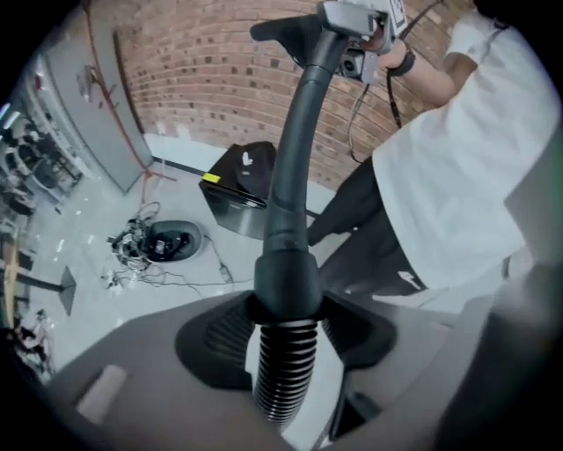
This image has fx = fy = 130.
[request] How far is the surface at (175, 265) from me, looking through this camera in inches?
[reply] 30.3 inches
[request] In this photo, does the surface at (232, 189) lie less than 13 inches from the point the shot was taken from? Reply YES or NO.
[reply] NO
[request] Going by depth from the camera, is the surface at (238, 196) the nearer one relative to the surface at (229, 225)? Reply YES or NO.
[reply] YES
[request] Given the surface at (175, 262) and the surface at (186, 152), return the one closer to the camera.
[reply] The surface at (175, 262)
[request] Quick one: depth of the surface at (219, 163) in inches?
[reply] 25.1 inches
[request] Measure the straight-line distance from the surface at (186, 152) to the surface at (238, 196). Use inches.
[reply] 36.3 inches
